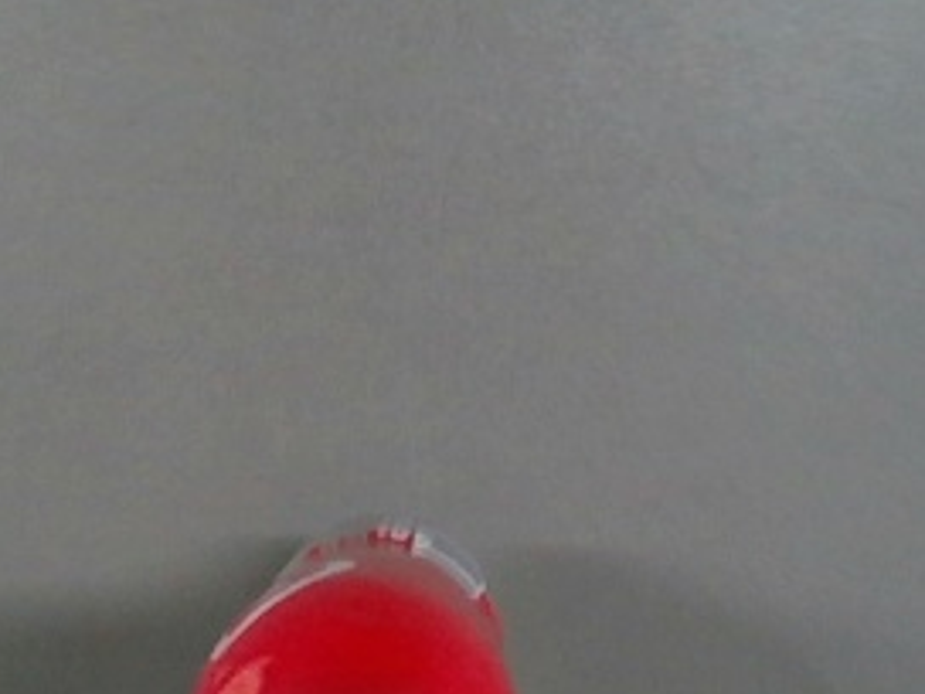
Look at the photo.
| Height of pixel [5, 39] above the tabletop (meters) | 0.00 |
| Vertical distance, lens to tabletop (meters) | 0.37 |
